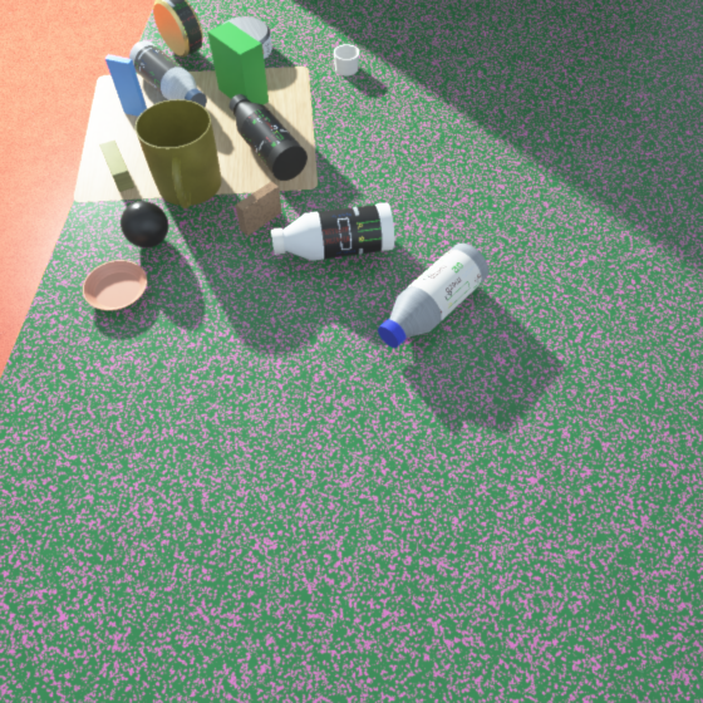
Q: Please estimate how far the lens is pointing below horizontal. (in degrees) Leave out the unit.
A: 58
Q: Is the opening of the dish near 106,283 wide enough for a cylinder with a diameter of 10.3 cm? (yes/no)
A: No.
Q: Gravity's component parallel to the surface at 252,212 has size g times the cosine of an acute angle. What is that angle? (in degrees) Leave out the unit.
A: 1
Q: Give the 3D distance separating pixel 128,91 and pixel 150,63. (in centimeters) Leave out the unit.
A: 6.4
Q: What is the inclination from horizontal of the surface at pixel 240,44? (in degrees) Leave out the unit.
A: 1
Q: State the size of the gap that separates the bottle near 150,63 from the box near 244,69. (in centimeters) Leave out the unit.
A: 3.3
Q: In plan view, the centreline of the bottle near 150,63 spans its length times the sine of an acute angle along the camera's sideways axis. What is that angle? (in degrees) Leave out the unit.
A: 43
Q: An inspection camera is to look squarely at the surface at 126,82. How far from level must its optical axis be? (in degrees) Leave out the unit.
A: 0
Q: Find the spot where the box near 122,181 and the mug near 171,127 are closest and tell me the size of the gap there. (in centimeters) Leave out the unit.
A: 2.8
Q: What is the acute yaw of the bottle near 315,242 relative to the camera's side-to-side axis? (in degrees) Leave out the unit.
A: 11
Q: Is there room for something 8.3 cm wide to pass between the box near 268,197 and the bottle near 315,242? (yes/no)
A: No.
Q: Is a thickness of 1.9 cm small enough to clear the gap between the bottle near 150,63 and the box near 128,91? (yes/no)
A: Yes.
